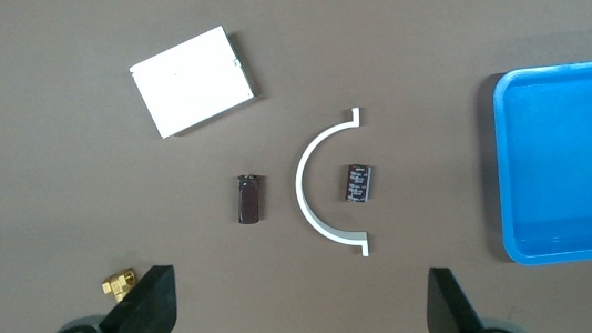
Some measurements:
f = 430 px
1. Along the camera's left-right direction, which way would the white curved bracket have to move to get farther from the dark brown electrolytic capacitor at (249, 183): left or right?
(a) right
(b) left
(a) right
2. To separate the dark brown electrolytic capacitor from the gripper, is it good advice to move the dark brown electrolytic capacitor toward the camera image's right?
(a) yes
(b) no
(b) no
